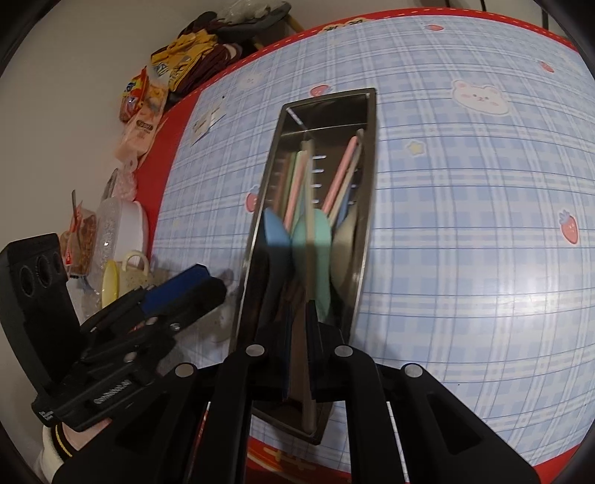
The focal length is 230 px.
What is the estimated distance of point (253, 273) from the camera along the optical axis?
18.1 centimetres

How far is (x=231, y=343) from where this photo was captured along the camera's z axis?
0.568 feet

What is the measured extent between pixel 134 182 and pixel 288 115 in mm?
489

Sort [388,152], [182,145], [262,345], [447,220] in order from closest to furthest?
[262,345], [447,220], [388,152], [182,145]

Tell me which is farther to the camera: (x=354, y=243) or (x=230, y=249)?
(x=230, y=249)

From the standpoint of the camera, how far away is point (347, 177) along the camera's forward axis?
180 millimetres

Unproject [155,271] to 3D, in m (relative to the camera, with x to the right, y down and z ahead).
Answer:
(-0.235, 0.040, 0.329)

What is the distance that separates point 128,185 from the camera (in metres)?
0.444

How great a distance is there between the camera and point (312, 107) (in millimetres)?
191

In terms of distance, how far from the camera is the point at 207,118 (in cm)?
34.9

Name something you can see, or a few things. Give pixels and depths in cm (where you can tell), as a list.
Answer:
- thin grey handle [308, 413]
- pink handle [340, 175]: 17.4 cm

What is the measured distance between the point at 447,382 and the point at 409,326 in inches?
2.25

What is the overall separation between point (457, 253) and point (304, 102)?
0.189 meters

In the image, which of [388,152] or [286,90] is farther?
[286,90]

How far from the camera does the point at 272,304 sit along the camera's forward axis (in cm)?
18.2

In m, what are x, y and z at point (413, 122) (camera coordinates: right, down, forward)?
(0.110, -0.117, 0.171)

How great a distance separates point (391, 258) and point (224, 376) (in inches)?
5.64

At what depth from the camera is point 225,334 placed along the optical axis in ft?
0.762
